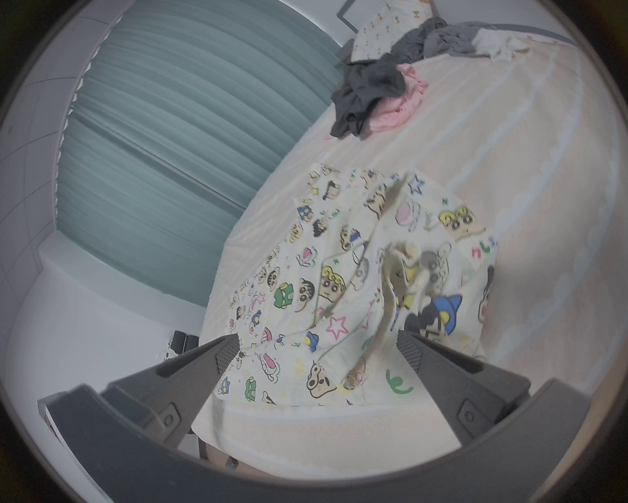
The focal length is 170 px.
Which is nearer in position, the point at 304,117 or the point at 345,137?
the point at 345,137

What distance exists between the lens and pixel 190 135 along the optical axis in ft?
3.322

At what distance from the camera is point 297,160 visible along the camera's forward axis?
74.3cm

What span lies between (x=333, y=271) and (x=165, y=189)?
5.781 ft

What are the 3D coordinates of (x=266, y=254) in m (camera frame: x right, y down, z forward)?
(-0.137, 0.011, 0.481)

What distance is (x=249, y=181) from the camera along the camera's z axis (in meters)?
1.387

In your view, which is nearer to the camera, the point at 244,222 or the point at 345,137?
the point at 345,137

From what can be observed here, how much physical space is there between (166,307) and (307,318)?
8.126ft

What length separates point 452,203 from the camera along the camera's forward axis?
13.8 cm

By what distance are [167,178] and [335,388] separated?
181.6 cm

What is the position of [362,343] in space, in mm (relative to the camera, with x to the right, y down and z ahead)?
(38, 70, 117)

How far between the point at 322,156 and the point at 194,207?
4.704 ft

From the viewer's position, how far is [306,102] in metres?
1.108

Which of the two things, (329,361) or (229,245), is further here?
(229,245)

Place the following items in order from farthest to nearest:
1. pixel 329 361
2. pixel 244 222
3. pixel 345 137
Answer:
pixel 244 222 > pixel 345 137 > pixel 329 361

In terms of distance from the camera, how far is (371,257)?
0.195 metres

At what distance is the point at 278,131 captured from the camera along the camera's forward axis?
47.34 inches

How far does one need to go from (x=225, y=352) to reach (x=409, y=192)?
0.770 feet

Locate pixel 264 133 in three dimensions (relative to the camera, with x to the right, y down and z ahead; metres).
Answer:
(-0.400, -0.960, 1.185)

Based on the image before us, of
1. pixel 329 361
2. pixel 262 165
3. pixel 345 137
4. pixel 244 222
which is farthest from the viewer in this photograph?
pixel 262 165

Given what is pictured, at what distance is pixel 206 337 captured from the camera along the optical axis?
0.674 metres

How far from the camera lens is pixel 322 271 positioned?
23.0 cm

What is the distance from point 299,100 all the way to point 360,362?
1.631m
